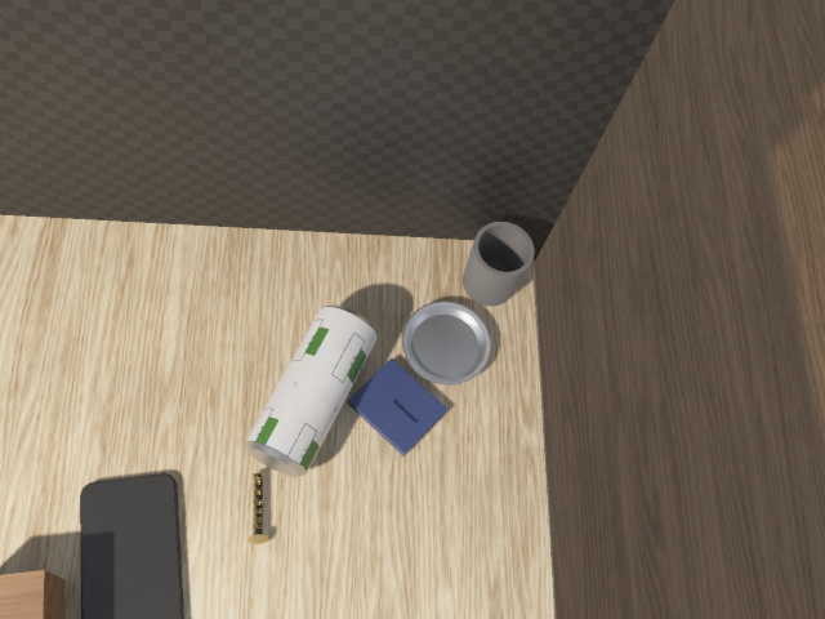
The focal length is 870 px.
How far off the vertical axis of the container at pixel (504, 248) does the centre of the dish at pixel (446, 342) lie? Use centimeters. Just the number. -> 7.6
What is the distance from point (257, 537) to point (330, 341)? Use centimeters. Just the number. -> 15.9
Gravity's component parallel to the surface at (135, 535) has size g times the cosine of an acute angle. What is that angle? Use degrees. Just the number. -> 90
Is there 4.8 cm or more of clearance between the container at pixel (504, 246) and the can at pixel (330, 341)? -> Yes
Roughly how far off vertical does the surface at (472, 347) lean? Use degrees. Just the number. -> 88
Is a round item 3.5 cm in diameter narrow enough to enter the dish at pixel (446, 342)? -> Yes
